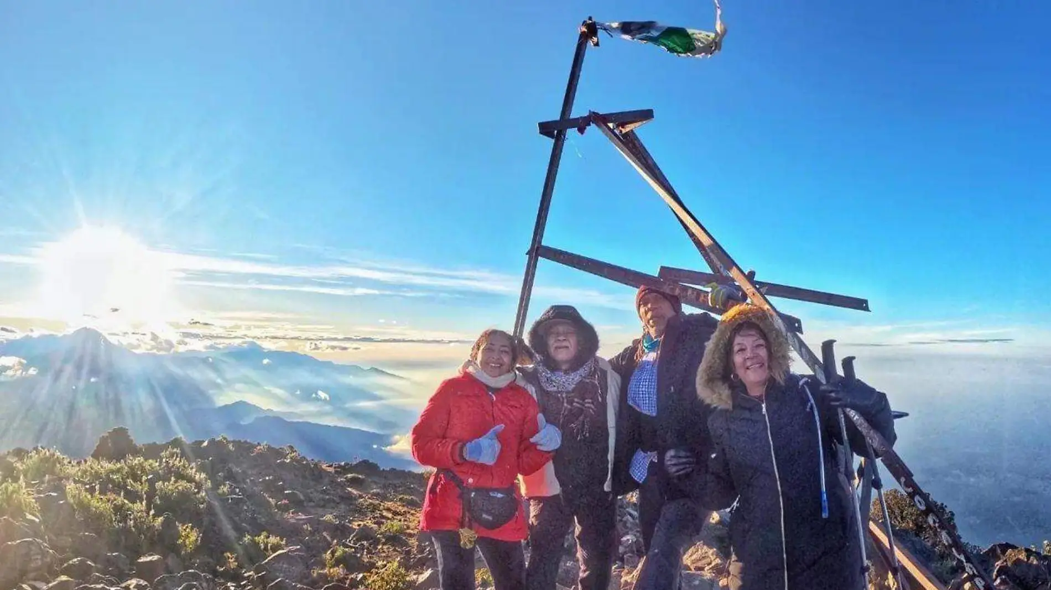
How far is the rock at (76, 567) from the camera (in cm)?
502.3
